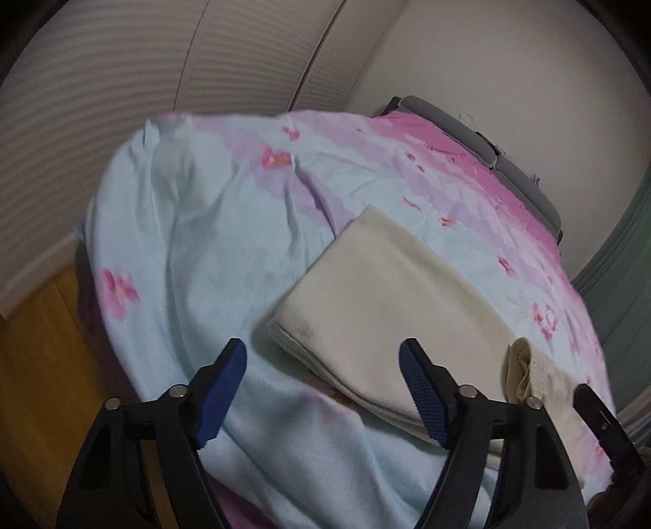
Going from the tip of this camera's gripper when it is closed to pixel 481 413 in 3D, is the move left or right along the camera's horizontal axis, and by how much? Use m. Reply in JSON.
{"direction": "right", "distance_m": 0.051}

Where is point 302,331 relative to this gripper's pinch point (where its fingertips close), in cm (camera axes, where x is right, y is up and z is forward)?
(-1.2, 0.1, 2.5)

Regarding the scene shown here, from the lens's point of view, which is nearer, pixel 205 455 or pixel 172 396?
pixel 172 396

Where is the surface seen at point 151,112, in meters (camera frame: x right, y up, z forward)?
(-0.603, 0.580, 0.584)

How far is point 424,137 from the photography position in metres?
1.219

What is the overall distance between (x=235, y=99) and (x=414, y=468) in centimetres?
135.5

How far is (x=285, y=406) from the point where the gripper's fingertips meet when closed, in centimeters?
6.3

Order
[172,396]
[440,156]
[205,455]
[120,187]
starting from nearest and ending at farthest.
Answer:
[172,396] < [205,455] < [120,187] < [440,156]

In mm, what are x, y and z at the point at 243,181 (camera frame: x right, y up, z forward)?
(-86, 105, 252)

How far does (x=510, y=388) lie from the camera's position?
0.225 m

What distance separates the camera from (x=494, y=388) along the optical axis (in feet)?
0.745

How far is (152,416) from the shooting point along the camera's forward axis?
0.056m

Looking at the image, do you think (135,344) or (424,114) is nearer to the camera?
(135,344)

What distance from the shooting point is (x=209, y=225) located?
8.18 inches

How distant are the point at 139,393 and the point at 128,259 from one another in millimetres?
126

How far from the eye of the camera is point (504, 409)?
0.061 metres

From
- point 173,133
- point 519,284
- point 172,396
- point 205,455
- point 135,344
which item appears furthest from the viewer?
point 519,284

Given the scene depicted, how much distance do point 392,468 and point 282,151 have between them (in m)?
0.429

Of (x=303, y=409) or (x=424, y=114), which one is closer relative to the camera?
(x=303, y=409)

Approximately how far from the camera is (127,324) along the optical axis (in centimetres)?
15.9

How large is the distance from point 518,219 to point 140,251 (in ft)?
5.378

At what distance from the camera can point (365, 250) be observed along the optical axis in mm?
259

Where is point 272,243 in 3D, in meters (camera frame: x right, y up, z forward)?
(-0.045, 0.030, 0.221)

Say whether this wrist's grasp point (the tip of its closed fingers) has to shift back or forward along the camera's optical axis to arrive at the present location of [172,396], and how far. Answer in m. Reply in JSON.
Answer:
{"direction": "back", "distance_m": 0.064}

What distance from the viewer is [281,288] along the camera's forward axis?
0.204 meters

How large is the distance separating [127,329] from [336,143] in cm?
57.2

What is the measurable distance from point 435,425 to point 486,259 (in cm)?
46.5
